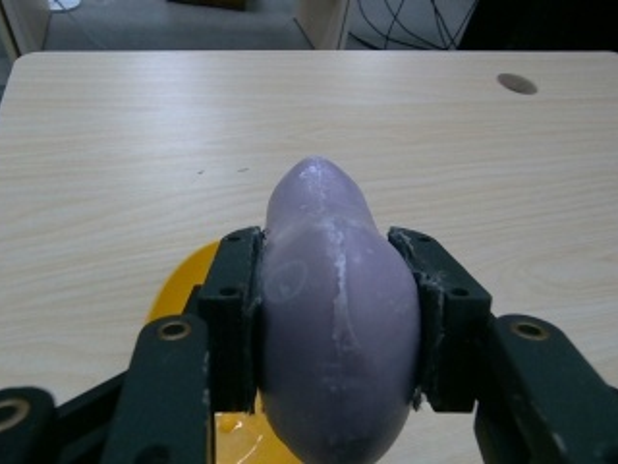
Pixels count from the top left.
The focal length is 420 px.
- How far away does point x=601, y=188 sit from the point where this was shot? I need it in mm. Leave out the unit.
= 402
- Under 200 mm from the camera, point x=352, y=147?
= no
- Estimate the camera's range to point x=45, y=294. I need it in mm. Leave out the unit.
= 236
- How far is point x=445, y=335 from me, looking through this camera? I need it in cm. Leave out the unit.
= 7.6
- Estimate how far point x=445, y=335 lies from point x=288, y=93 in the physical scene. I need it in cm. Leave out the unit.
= 38.9
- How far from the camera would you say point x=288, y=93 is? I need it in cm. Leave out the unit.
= 42.8
